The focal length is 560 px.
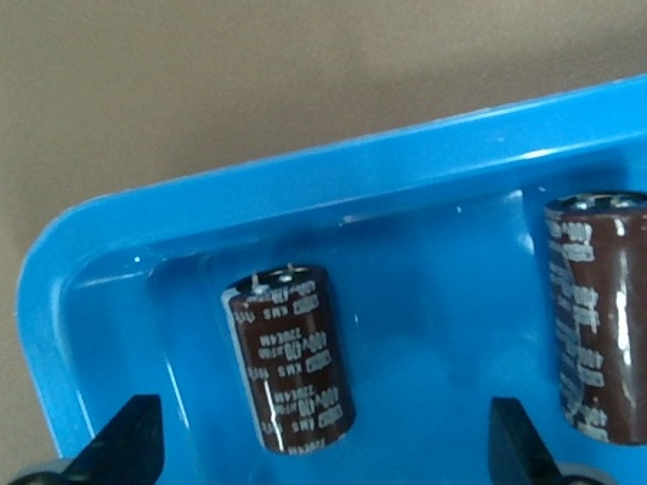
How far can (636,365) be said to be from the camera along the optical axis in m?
0.13

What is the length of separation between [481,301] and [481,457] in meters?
0.05

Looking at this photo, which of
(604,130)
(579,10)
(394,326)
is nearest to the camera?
(604,130)

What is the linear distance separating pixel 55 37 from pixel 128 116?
0.105 feet

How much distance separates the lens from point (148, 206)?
0.472ft

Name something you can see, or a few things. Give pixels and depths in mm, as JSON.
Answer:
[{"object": "capacitor", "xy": [292, 361], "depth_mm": 149}]

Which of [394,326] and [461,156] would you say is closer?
[461,156]

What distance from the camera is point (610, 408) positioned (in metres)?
0.14

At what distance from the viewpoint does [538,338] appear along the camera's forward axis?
6.48 inches

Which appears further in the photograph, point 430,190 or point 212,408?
point 212,408

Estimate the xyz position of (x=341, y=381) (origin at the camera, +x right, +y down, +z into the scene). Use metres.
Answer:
(0.005, 0.039, 0.158)

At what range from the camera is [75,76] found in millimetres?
172

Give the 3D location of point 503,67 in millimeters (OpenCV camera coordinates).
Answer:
(50, -49, 150)

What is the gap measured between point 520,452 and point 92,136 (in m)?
0.15

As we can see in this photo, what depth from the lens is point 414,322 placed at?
170 millimetres

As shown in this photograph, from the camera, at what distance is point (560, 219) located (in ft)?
0.44

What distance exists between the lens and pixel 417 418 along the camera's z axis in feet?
0.58
